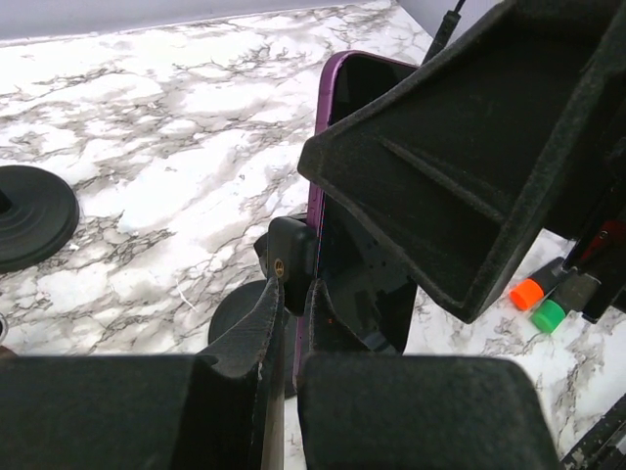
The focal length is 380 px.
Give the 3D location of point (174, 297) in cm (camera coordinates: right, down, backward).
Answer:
(-13.4, 5.4, -36.1)

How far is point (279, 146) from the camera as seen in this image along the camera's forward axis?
0.48 metres

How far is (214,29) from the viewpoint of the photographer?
0.57 meters

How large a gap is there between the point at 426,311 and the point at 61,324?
0.35 metres

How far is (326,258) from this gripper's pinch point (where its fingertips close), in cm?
1.6

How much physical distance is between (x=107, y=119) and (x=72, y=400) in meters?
0.50

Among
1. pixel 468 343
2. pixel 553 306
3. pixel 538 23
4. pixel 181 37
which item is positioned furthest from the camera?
pixel 181 37

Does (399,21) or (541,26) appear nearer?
(541,26)

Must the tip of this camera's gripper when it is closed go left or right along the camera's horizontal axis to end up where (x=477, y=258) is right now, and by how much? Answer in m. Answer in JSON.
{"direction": "right", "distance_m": 0.044}

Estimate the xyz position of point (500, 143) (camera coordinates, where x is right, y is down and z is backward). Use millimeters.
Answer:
(40, -21, -84)

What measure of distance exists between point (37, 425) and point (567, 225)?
0.551ft

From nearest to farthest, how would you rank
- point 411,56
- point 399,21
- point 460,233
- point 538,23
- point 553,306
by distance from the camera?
point 538,23 → point 460,233 → point 553,306 → point 411,56 → point 399,21

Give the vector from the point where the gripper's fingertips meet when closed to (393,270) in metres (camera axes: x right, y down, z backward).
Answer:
(0.040, -0.006, -0.016)

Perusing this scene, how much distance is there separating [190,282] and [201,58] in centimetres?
33.9

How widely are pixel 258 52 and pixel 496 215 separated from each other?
0.57 metres

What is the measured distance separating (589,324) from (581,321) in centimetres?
1.0

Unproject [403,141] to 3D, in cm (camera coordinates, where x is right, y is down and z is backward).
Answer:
(2.3, -2.6, -10.3)

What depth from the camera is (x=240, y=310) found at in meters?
0.36

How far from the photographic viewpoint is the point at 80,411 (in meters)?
0.03

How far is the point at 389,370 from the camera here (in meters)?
0.03

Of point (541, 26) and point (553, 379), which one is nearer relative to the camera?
point (541, 26)

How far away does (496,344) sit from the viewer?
412mm

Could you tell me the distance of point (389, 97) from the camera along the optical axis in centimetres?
10.2

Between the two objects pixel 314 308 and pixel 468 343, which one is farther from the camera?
pixel 468 343

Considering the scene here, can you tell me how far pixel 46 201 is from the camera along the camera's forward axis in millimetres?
362

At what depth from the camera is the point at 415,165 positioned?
0.10 m

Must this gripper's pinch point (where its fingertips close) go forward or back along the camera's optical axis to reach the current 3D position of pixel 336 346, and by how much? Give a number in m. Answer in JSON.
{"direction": "back", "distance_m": 0.065}
